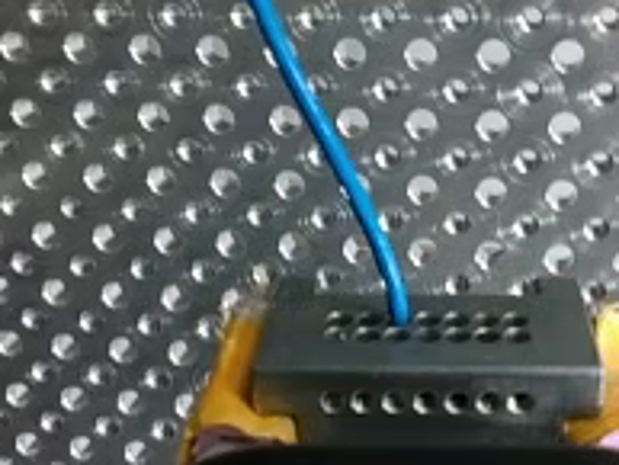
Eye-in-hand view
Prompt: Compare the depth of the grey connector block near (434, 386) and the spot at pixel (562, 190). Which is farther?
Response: the spot at pixel (562, 190)

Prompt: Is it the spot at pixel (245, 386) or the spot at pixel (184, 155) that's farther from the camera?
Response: the spot at pixel (184, 155)

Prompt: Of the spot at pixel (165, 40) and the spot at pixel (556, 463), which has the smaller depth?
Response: the spot at pixel (556, 463)

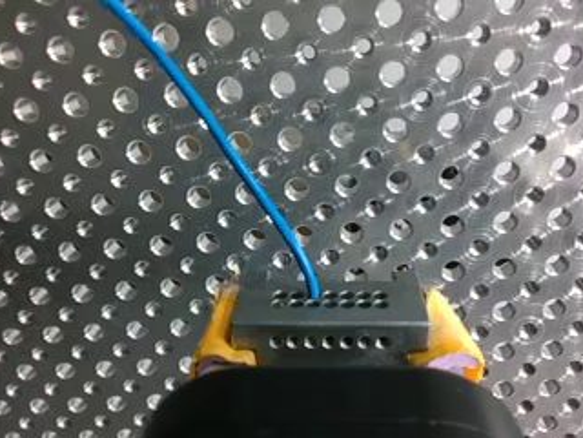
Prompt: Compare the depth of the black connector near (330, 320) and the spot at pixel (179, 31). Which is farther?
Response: the spot at pixel (179, 31)

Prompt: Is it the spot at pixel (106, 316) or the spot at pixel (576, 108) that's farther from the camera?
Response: the spot at pixel (106, 316)

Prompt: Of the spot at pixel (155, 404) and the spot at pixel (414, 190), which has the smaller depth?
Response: the spot at pixel (414, 190)

